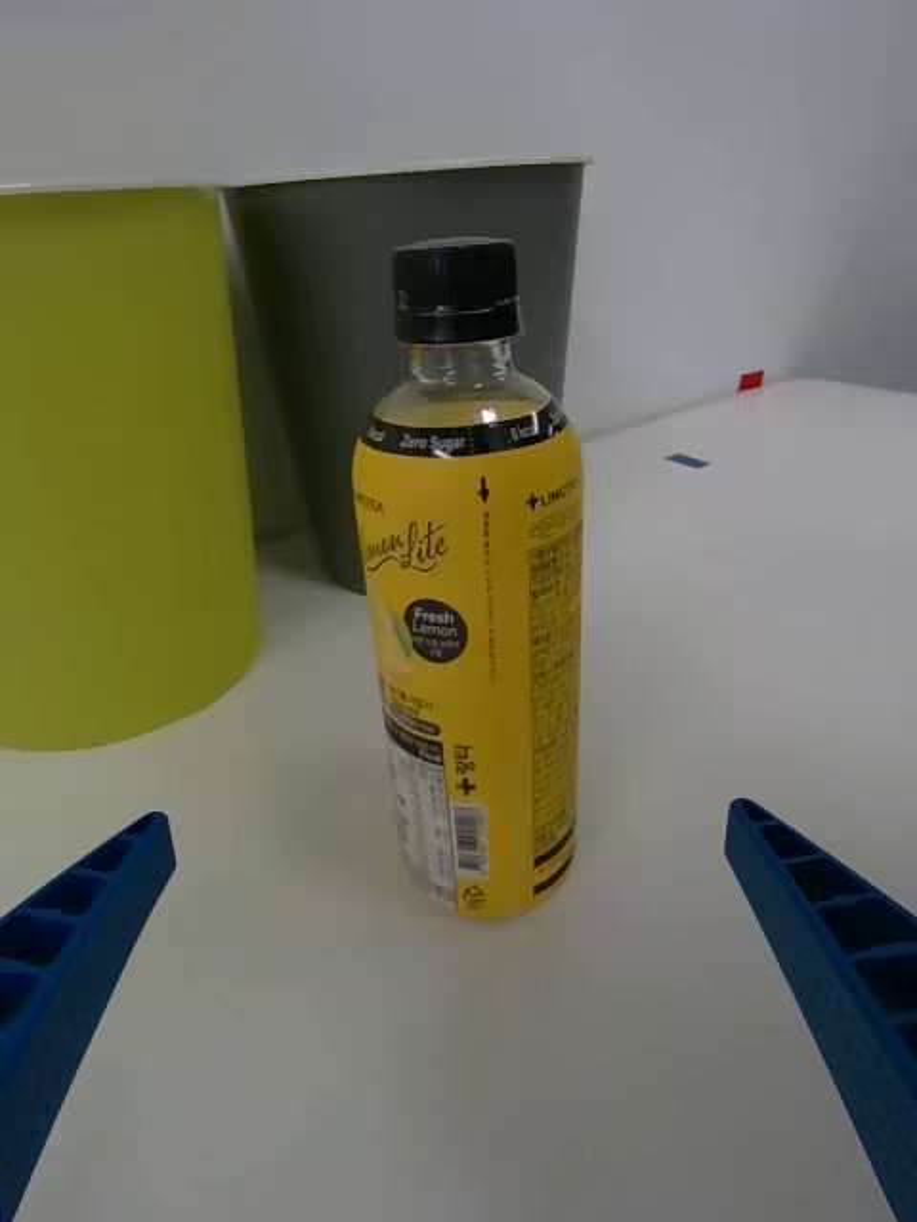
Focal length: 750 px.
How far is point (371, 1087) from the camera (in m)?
0.205
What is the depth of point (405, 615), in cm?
19.9
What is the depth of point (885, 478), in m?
0.585
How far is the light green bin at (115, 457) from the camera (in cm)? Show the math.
True size: about 23.0 cm
Edge pixels: (129, 189), (129, 737)
Apparent size = 737 - 189 = 548 px
Depth = focal length * true size / apparent size = 750 * 23.0 / 548 = 31.5 cm
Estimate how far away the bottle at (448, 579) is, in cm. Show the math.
True size: about 6.0 cm
Edge pixels: (365, 579), (581, 579)
Apparent size = 581 - 365 = 216 px
Depth = focal length * true size / apparent size = 750 * 6.0 / 216 = 20.8 cm
